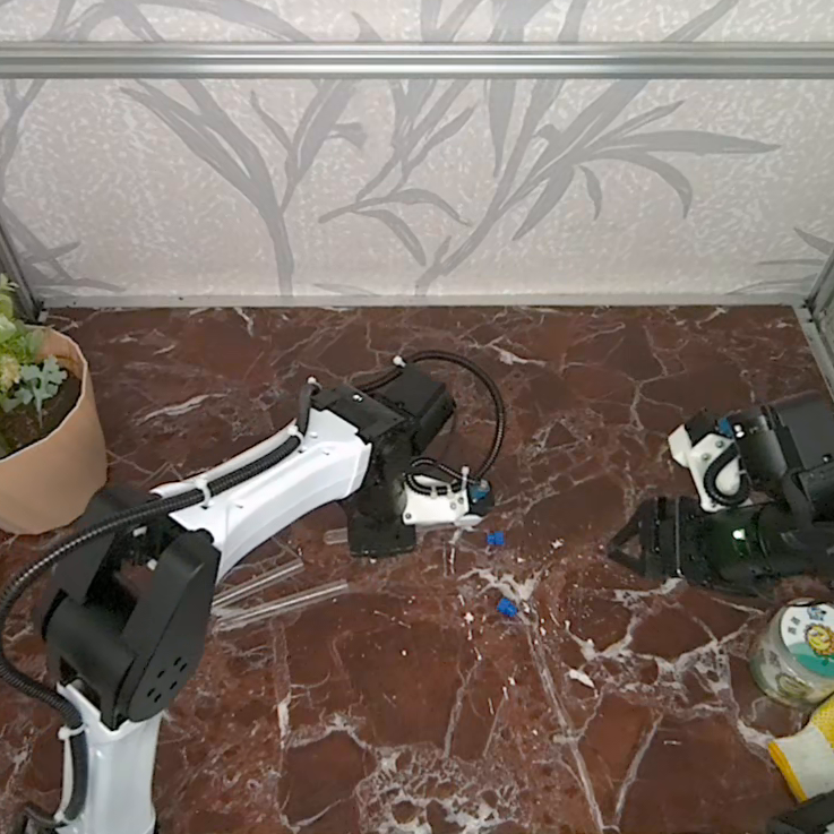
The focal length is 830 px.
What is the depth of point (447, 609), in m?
0.931
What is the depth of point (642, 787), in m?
0.808
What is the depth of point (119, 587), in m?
0.540
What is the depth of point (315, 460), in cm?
61.1
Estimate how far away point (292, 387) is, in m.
1.134
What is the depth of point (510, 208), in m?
1.154
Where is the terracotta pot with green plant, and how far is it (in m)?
(3, 418), 0.954 m
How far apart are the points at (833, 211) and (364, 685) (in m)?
0.892
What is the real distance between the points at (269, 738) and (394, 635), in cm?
16.6
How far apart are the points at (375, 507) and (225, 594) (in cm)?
27.1
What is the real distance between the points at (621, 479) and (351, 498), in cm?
43.0
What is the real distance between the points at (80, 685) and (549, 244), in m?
0.890
